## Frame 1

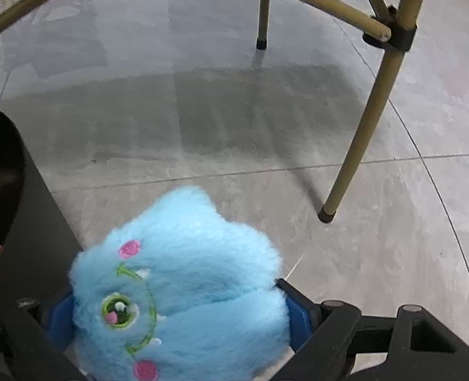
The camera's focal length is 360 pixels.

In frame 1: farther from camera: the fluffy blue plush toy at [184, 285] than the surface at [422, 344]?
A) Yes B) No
A
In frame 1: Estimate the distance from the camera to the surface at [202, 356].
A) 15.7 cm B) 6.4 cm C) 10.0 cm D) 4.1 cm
C
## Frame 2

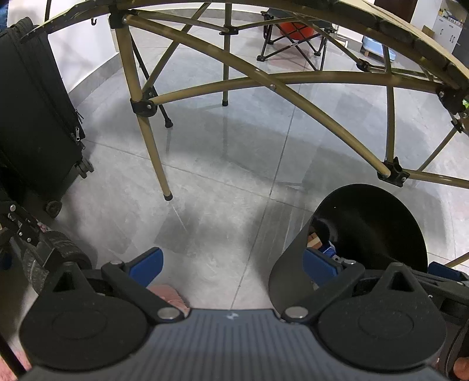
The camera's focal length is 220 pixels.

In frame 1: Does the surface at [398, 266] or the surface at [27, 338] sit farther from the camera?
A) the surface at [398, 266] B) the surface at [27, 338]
A
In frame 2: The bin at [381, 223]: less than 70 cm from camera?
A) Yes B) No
A
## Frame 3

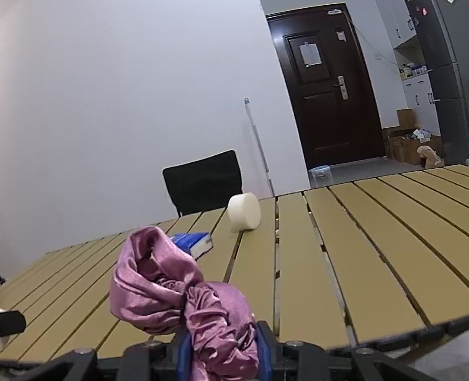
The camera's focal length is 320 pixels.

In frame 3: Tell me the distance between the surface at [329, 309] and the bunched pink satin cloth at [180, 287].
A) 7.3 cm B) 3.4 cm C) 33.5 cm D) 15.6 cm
D
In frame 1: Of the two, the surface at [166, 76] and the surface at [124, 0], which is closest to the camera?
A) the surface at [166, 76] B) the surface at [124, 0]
A
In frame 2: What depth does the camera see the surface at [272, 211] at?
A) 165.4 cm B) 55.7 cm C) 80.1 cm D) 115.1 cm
B
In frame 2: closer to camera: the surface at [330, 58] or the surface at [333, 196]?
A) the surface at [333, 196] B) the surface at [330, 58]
A
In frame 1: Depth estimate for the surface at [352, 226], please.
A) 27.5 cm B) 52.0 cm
B
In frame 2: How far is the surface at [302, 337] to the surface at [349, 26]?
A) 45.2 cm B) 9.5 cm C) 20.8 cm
C
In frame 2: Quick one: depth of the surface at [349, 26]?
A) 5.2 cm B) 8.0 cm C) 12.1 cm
C
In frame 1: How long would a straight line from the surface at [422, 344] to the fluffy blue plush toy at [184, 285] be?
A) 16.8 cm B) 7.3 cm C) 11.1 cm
B
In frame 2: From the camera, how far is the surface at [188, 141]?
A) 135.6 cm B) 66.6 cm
B
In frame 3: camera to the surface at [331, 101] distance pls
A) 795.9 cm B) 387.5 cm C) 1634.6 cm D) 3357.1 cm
B
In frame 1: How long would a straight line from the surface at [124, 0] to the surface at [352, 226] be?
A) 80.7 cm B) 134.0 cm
A
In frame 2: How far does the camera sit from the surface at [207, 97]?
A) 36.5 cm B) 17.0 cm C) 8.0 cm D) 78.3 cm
D
